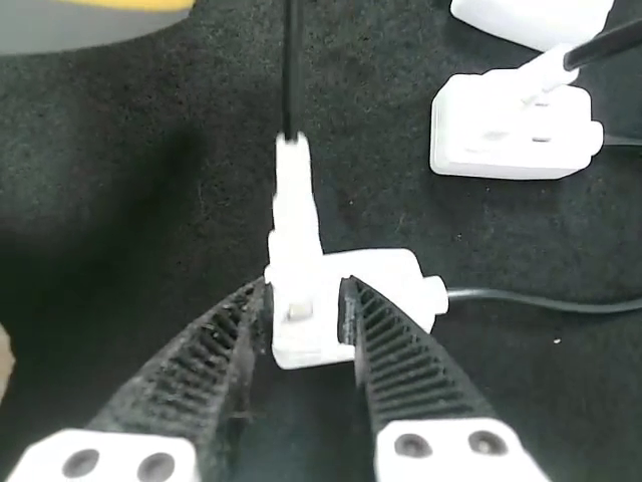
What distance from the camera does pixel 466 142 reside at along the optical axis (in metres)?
0.142

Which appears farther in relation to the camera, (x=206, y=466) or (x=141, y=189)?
(x=141, y=189)

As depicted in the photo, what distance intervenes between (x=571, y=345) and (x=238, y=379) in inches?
4.80

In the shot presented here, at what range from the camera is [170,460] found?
0.073 m

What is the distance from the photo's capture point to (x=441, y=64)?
0.546 feet

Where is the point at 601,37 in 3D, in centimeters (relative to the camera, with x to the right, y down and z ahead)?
(6.1, -4.2, 9.7)

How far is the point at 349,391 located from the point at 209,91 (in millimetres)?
115

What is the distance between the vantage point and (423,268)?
160 mm

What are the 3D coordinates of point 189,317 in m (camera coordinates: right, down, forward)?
(-0.043, 0.029, 0.156)

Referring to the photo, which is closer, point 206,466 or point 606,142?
point 206,466

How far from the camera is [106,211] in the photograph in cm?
15.8

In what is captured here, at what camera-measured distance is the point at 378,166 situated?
0.162m

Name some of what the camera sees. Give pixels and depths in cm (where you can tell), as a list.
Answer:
- thin white stem (294, 200): 12.8 cm
- white plug (387, 285): 14.0 cm
- side wire (541, 302)
- white socket (512, 136): 14.3 cm

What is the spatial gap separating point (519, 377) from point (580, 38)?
0.117 meters

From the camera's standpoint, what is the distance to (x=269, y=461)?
0.501 ft

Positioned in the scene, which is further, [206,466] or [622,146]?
[622,146]

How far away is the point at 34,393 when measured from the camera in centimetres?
15.2
